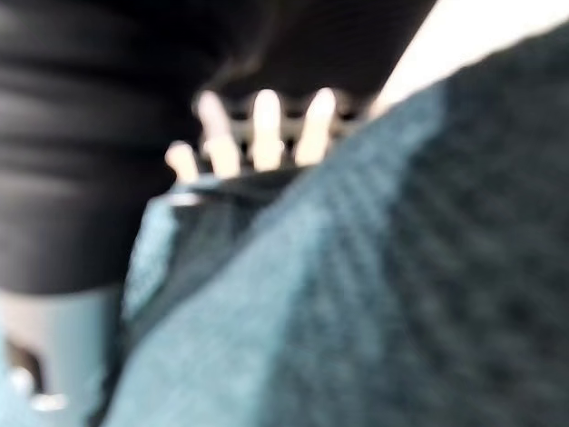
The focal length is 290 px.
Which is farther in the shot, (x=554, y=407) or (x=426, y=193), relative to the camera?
(x=426, y=193)

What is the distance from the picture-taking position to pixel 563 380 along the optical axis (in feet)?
0.12

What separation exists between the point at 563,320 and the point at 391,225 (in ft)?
0.10

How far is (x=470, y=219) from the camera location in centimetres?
5.4

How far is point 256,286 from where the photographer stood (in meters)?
0.08

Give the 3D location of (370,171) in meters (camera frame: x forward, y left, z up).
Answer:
(0.074, -0.022, 0.011)

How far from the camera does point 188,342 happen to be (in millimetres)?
85

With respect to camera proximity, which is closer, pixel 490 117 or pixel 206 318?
pixel 490 117

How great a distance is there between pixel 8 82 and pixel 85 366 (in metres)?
0.07

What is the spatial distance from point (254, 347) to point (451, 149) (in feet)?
0.20

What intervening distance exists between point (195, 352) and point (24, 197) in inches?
2.25

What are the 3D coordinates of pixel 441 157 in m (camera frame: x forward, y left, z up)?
(0.064, -0.034, 0.012)

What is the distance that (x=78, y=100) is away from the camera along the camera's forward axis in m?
0.06

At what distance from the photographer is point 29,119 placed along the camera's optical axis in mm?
55

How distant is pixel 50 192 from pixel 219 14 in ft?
0.17

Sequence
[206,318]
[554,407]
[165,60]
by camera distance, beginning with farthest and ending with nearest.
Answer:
[206,318]
[165,60]
[554,407]

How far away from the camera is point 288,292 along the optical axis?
2.66 inches

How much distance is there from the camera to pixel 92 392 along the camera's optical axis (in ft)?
0.28

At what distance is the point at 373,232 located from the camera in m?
0.06

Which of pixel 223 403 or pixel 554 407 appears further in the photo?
pixel 223 403

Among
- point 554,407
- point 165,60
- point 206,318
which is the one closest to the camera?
point 554,407

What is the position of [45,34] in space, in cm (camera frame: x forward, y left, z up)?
(4.9, 4.1, 3.1)

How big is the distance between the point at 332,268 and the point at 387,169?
27 mm
